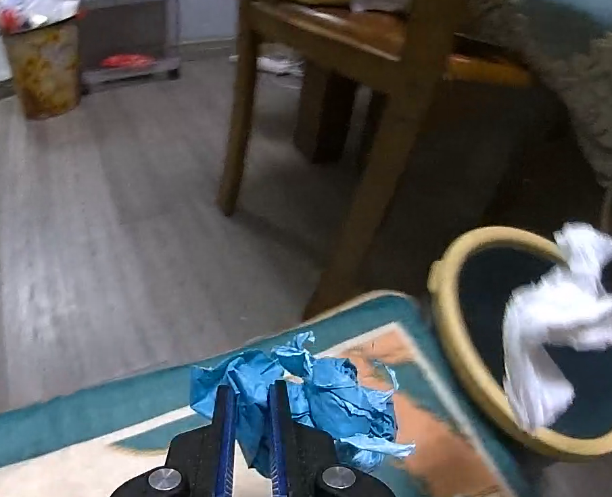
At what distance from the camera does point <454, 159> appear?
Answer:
Approximately 1121 millimeters.
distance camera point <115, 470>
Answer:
Approximately 215 millimeters.
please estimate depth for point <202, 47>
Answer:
Approximately 1428 millimeters.
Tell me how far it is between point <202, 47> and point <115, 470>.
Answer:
Approximately 1541 millimeters.
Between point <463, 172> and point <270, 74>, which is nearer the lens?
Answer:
Point <463, 172>.
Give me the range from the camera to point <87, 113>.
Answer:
Approximately 1038 millimeters.
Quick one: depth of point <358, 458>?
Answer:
Approximately 120 millimeters.
